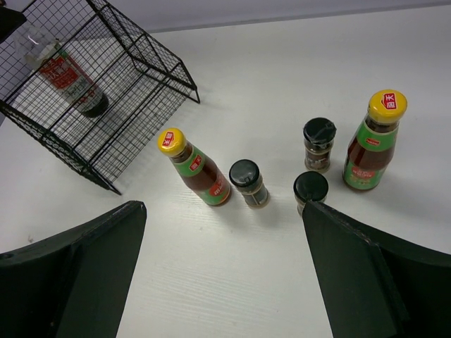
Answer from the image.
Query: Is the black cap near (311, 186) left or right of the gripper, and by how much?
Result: 4.1 inches right
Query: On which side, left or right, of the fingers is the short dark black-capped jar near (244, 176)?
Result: right
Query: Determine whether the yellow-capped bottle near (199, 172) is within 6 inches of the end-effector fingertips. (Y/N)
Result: N
